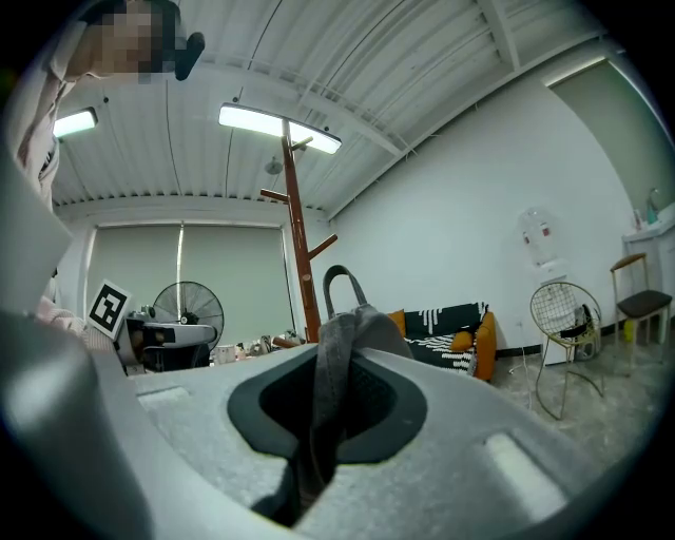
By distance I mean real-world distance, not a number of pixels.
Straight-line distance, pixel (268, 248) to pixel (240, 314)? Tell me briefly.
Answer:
The 3D distance between pixel (268, 248) and pixel (240, 314) comes to 3.9ft.
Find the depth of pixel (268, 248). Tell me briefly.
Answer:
The camera is separated from pixel (268, 248) by 8.7ft.
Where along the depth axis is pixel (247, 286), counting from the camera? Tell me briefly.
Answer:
The scene depth at pixel (247, 286) is 7.6ft.
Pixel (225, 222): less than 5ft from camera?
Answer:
no
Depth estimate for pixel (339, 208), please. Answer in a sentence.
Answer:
Seen from the camera, pixel (339, 208) lies at a depth of 9.5ft.
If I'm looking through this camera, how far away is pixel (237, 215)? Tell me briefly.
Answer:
In this image, the depth of pixel (237, 215) is roughly 7.6ft.
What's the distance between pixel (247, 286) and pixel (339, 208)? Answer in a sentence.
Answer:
The direct distance between pixel (247, 286) and pixel (339, 208) works out to 6.9ft.
